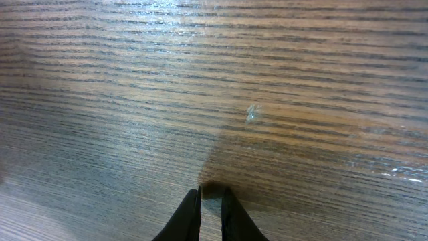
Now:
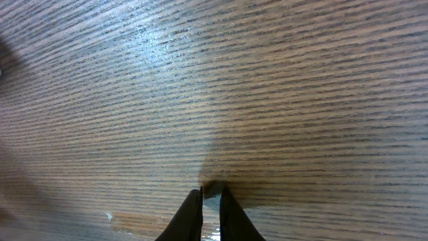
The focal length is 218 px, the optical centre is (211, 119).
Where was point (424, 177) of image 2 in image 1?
out of view
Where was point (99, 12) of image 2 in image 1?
out of view
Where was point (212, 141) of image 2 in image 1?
moved
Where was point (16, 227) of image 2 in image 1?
[24, 123]
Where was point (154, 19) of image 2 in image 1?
out of view
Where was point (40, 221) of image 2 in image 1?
[79, 116]
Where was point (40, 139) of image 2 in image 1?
out of view
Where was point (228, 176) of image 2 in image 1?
moved
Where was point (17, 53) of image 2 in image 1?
out of view
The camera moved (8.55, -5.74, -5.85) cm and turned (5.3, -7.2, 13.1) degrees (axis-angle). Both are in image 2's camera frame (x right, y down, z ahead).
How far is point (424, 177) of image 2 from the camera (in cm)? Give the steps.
Same point in image 1: out of view, so can't triangulate
Depth: about 6.8 cm
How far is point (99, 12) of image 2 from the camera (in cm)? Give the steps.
Same point in image 1: out of view, so can't triangulate
Depth: about 7.9 cm
